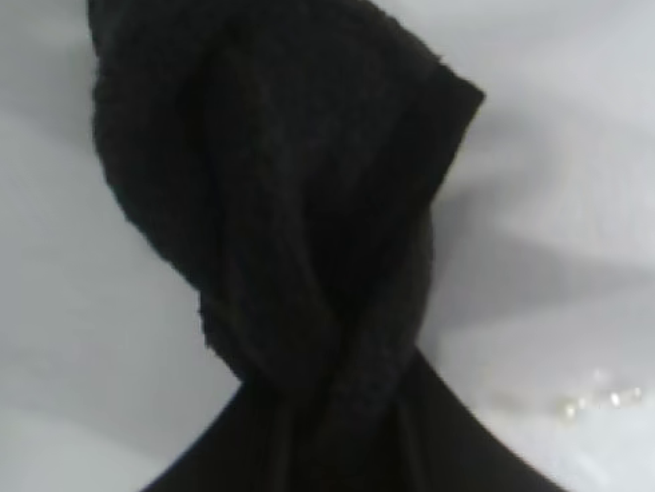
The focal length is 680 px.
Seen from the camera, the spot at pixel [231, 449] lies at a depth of 7.9 cm.
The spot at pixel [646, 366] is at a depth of 13.1 cm.
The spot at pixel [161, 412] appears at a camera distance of 13.5 cm.
